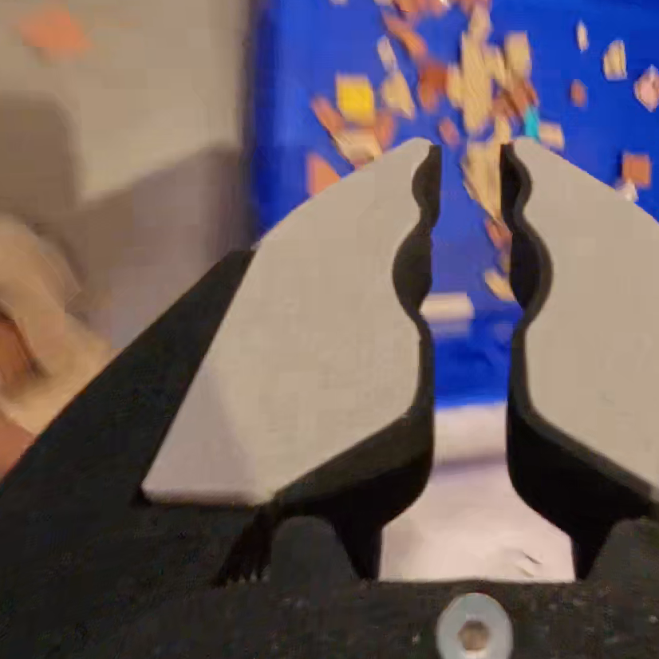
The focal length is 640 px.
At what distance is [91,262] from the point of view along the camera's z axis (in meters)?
0.282

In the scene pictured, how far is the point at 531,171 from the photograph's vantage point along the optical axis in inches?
4.12

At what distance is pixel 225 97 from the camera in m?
0.283

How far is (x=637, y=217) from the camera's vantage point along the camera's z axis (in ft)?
0.307

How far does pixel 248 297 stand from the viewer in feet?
0.300

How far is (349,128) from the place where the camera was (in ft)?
0.968

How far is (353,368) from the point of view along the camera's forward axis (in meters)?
0.080

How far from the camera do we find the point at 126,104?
0.898ft
